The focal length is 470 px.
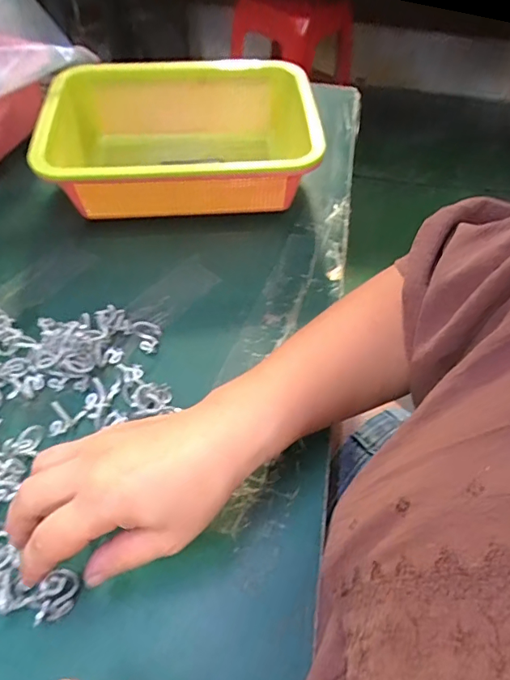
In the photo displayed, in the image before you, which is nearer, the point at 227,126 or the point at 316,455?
the point at 316,455

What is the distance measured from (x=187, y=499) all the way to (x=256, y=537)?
0.094 meters

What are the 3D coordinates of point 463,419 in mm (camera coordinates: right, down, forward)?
(94, 36, 213)

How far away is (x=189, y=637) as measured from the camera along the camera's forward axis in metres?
0.290

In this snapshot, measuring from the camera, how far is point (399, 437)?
256 mm

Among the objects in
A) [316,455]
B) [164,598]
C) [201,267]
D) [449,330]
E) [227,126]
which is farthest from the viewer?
[227,126]

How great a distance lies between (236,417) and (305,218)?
29.5cm

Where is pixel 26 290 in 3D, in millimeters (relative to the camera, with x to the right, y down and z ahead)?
(-208, -45, 431)

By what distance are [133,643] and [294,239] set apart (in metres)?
0.359

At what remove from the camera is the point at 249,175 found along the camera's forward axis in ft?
1.394

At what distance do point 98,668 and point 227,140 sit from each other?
1.739ft

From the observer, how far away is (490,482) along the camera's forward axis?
7.29 inches

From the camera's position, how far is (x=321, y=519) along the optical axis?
1.064ft

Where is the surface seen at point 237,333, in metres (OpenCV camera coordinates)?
(-0.015, -0.005, 0.413)

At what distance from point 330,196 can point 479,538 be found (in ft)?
1.314

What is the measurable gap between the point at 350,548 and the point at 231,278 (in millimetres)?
271

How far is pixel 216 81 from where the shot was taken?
51.7 centimetres

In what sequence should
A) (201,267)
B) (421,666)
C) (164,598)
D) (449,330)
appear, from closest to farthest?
(421,666), (449,330), (164,598), (201,267)

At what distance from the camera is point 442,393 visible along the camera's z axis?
23.9cm

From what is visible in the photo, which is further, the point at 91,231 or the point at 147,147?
the point at 147,147

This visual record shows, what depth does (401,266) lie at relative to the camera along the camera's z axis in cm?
32.7

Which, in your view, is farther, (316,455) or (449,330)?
(316,455)

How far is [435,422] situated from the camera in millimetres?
229
